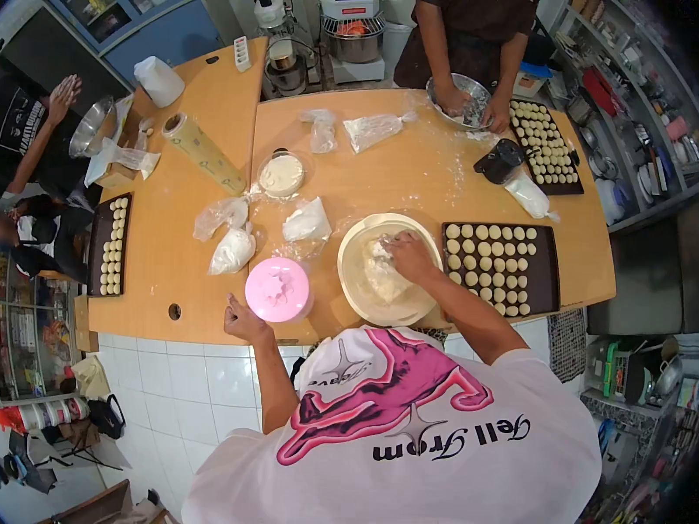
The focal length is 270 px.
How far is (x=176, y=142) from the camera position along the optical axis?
0.39 m

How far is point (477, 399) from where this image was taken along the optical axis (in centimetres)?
21.9

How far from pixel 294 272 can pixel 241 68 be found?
32.92 inches

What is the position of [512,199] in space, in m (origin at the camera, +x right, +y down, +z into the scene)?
(0.461, -0.175, 0.641)

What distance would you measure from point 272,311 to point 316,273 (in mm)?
191

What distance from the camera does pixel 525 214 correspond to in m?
0.62

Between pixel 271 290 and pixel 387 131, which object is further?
pixel 387 131

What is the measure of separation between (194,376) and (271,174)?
1.29 meters

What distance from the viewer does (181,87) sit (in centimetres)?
72.5

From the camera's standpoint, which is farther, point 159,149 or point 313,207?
point 159,149

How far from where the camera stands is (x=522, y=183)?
617 mm

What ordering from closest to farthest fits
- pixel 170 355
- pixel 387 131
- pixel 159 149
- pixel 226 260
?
pixel 226 260
pixel 387 131
pixel 159 149
pixel 170 355

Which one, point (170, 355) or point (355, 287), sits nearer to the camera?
point (355, 287)

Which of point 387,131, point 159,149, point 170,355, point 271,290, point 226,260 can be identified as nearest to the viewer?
point 271,290

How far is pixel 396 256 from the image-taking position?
54.6 centimetres

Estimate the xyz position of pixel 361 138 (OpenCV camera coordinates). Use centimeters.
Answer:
(3.8, -33.2, 66.9)

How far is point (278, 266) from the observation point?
1.555ft

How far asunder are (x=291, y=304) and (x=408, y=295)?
0.918 feet

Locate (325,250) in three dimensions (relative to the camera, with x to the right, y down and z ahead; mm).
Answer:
(-57, -27, 634)

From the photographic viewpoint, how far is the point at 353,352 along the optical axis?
390 mm

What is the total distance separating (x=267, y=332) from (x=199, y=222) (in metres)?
0.37

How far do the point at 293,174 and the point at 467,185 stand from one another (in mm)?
460

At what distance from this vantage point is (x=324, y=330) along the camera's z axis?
0.60m
